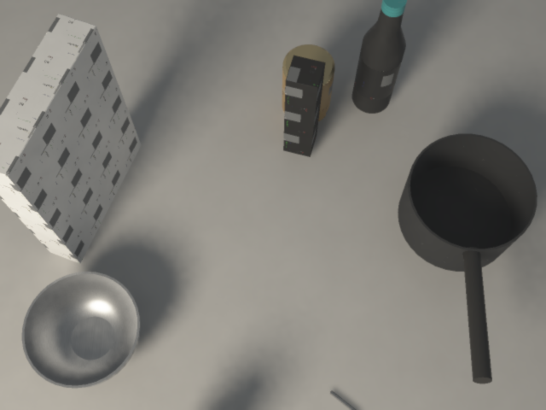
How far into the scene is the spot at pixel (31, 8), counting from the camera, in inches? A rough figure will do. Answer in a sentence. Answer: It's 45 inches away.
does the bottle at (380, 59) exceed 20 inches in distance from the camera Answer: yes
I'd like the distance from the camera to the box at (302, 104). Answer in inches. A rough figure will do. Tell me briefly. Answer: 36 inches or so.
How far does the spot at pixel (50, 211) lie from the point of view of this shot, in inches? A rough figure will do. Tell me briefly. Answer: Approximately 32 inches.
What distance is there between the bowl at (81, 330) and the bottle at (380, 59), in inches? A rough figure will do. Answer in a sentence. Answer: It's about 21 inches.
